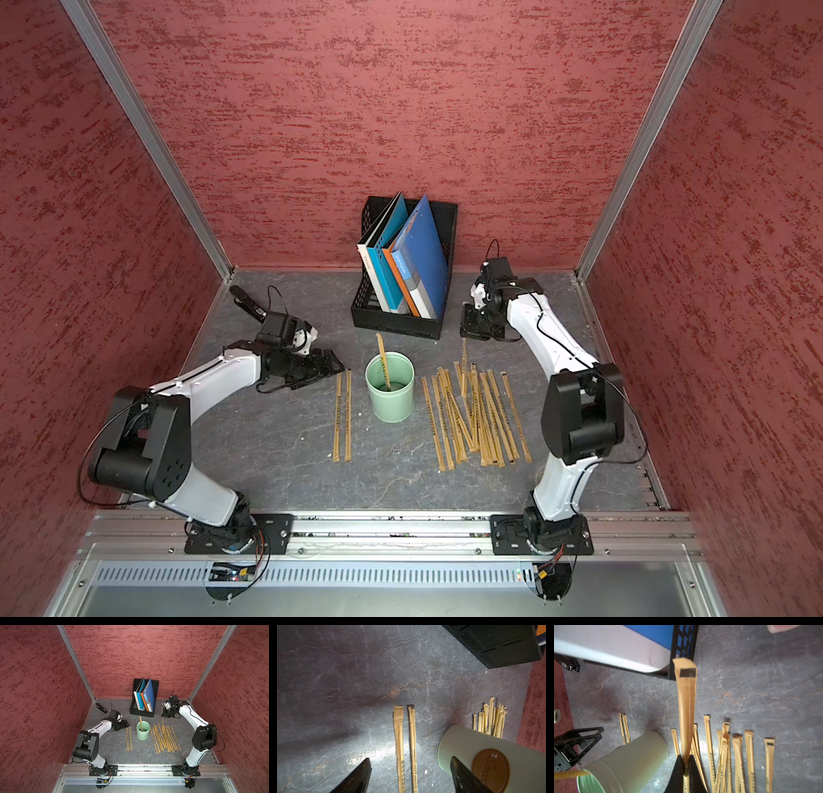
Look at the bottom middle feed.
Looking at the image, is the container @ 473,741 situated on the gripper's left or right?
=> right
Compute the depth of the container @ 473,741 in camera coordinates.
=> 16.2 cm
